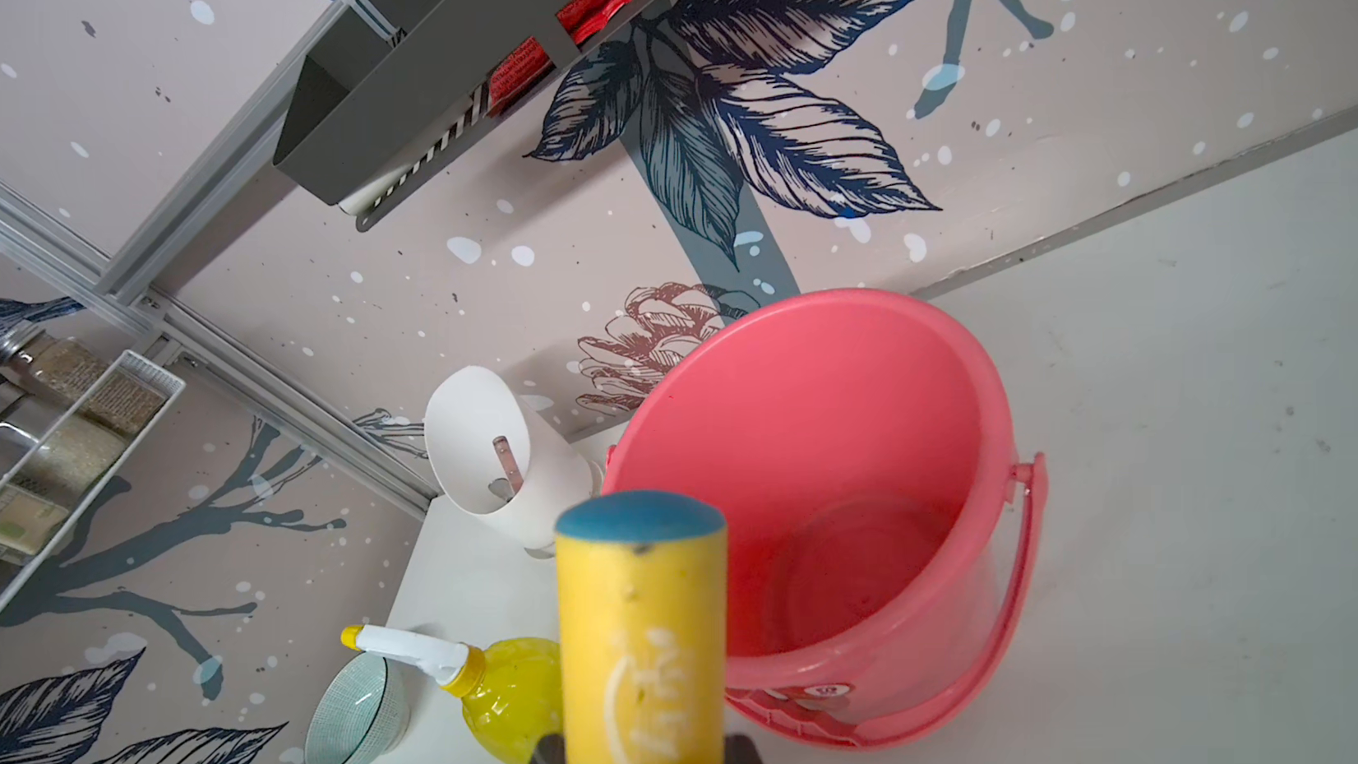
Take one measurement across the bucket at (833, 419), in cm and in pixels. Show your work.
True span ~ 22.0 cm
Edge pixels: (738, 323), (963, 706)
Span in the image = sqrt((963 - 738)**2 + (706 - 323)**2) = 444 px
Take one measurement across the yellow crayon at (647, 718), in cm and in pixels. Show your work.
True span ~ 2.2 cm
Edge pixels: (563, 718), (722, 718)
Span in the image = 722 - 563 = 159 px
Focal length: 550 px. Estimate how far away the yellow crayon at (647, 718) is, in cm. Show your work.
Depth = focal length * true span / span in the image = 550 * 2.2 / 159 = 7.6 cm
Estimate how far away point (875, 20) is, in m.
0.425
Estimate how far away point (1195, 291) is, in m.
0.387
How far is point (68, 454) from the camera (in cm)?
47.7
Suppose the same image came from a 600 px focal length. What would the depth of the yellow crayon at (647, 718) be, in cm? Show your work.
Depth = focal length * true span / span in the image = 600 * 2.2 / 159 = 8.3 cm
